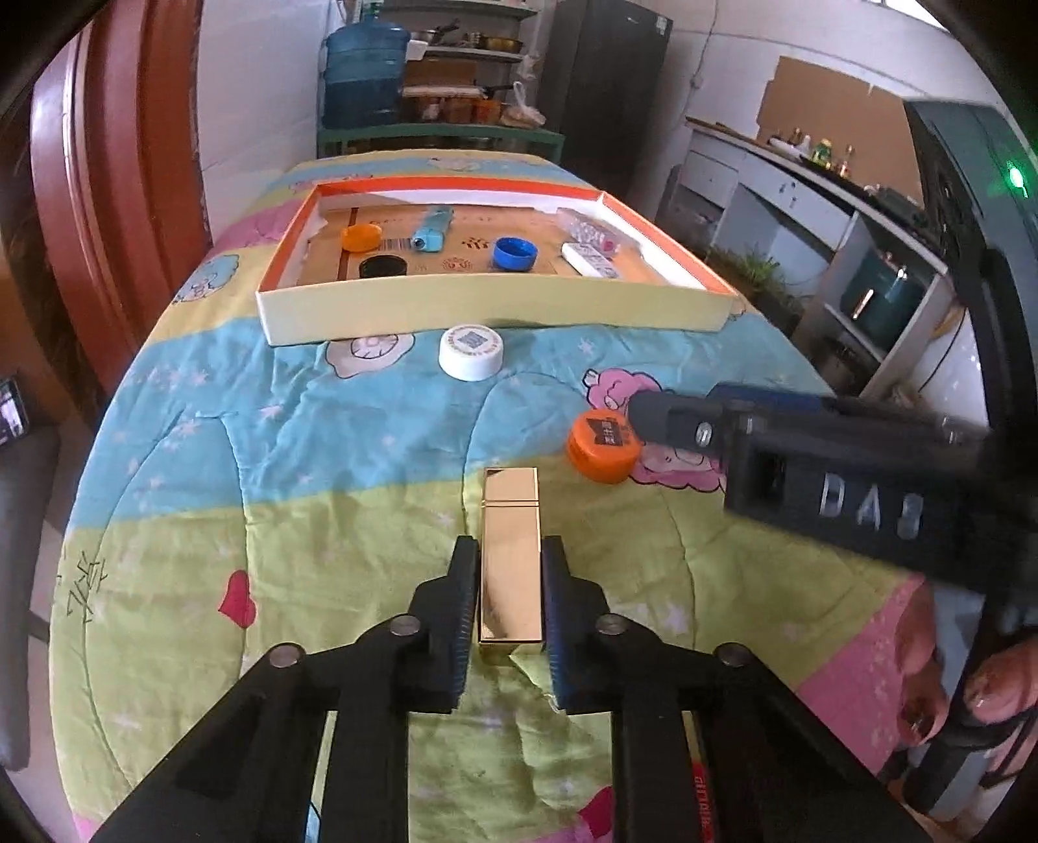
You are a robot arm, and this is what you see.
Is it the orange cap at pixel column 603, row 449 or the white round lid at pixel column 470, row 349 that's farther from the camera?
Answer:
white round lid
I'm about to grab the orange cap at pixel column 603, row 449. How wide is it? [centimetres] Digits only.
Answer:
2.9
The blue cap at pixel column 513, row 253 — depth? [centimetres] Digits only.
Answer:
27.0
